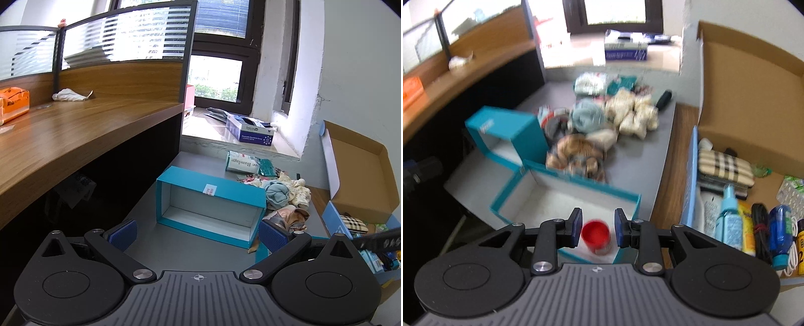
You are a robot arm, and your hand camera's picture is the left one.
By my estimate, the wooden counter at pixel [75, 130] is 0.216 meters from the camera.
The estimated depth of the grey desk at pixel [175, 250] from the camera is 0.267 meters.
The blue carton at pixel [253, 130] lies at roughly 0.610 meters from the camera.
Point [162, 16] lies at roughly 0.416 meters from the camera.
